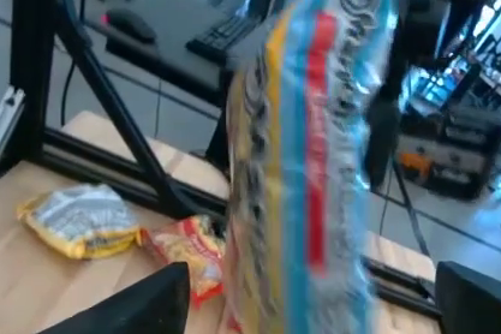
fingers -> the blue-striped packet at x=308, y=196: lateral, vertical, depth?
I'd say 0.2 centimetres to the left, 1.7 centimetres up and 1.7 centimetres forward.

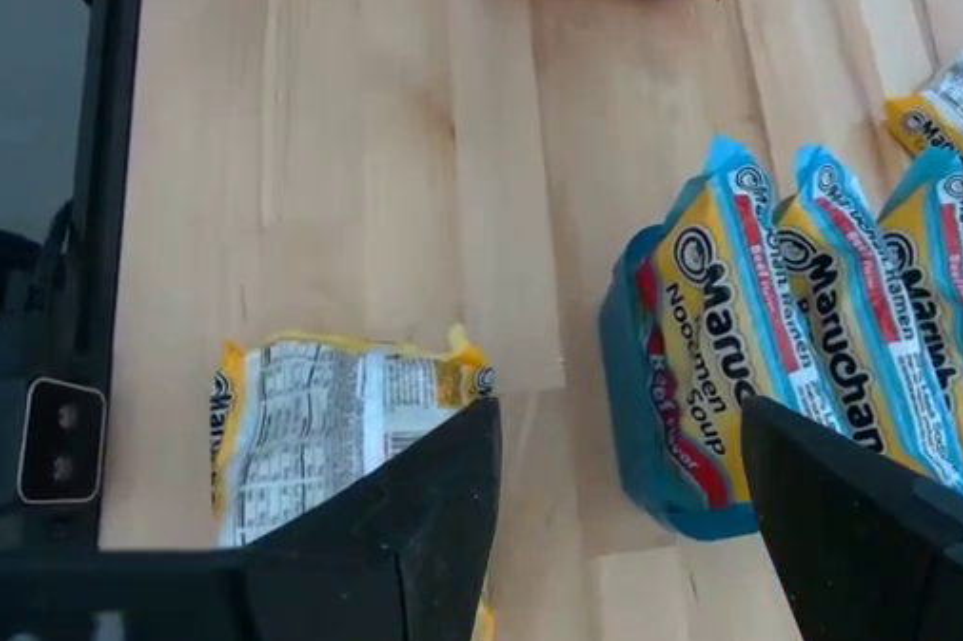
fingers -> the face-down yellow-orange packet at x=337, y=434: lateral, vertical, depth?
I'd say 9.5 centimetres to the left, 6.4 centimetres down and 9.8 centimetres forward.

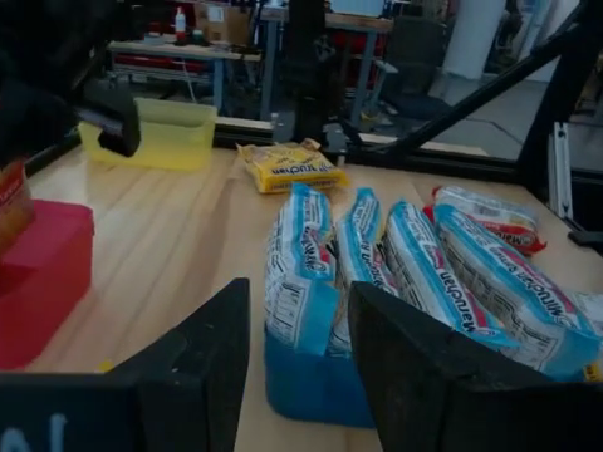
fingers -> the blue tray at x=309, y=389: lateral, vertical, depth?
I'd say 1.3 centimetres to the right, 11.0 centimetres down and 9.1 centimetres forward.

